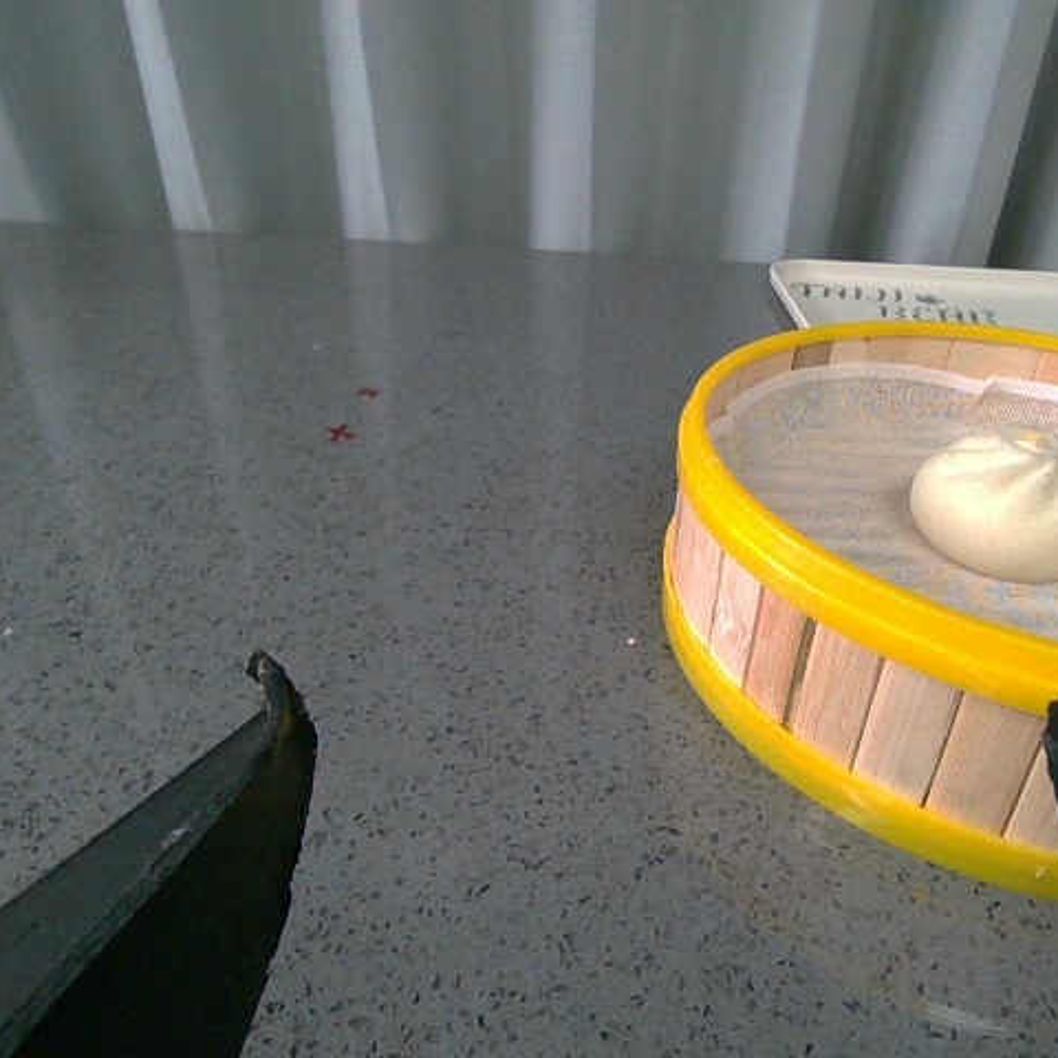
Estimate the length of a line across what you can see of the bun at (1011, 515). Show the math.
True size ≈ 4.8 cm
Endpoints: (1011, 428), (1011, 580)
Size in the image = 580 − 428 = 152 px
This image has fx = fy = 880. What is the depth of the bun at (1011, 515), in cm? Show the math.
Depth = focal length × true size / size in the image = 880 × 4.8 / 152 = 27.8 cm
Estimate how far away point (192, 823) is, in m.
0.075
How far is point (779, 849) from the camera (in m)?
0.216
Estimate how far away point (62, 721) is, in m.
0.242
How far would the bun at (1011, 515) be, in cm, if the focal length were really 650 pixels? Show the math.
Depth = focal length × true size / size in the image = 650 × 4.8 / 152 = 20.5 cm
